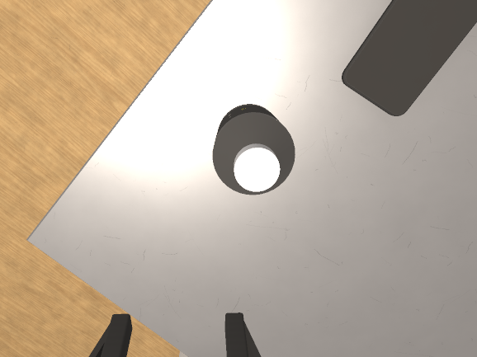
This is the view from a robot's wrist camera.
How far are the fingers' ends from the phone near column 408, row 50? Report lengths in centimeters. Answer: roughly 30.9 cm
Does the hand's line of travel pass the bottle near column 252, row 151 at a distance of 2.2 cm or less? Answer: no
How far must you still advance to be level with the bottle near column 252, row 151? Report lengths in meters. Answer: 0.108 m more.
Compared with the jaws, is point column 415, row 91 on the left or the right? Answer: Point column 415, row 91? right.
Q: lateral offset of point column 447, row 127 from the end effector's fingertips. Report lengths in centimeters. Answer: Looks like 24.9 cm to the right.
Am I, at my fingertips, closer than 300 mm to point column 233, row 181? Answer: yes
